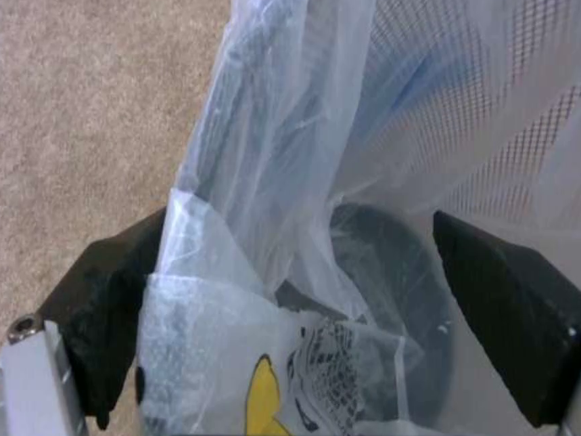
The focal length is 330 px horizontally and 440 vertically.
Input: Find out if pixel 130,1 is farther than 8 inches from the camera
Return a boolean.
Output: True
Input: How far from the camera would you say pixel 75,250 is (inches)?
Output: 13.6
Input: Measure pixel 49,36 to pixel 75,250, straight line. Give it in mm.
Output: 203
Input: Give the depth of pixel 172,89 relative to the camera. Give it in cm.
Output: 38.0
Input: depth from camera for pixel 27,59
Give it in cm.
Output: 37.7
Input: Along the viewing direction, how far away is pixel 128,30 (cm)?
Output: 39.0
